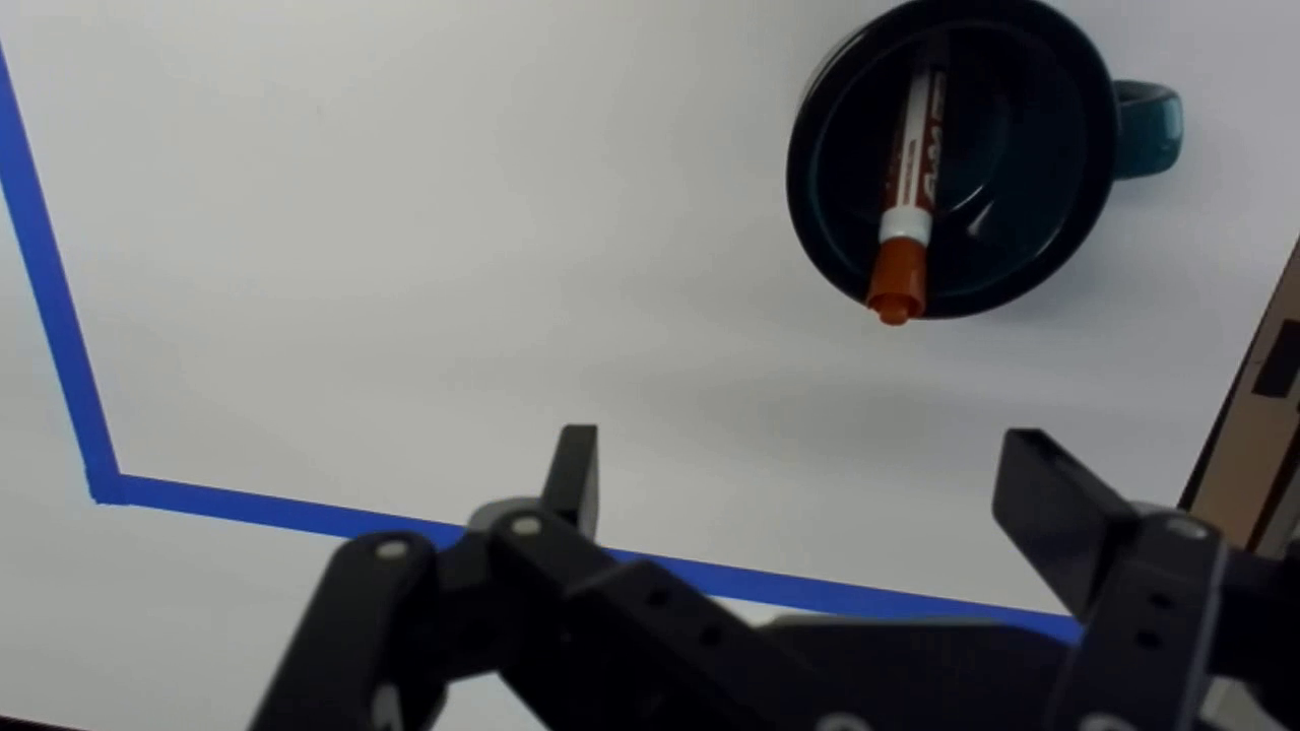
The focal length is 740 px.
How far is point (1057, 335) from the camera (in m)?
0.350
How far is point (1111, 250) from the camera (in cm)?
32.9
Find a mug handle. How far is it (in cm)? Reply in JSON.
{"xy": [1149, 148], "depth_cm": 24.0}
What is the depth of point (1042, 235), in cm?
25.2
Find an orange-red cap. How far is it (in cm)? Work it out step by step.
Pixel: (896, 295)
Endpoints: (895, 238), (895, 325)
Apparent size = 325 - 238 = 87 px
Real size ~ 3.1 cm
Depth = focal length * real size / apparent size = 740 * 3.1 / 87 = 26.4 cm
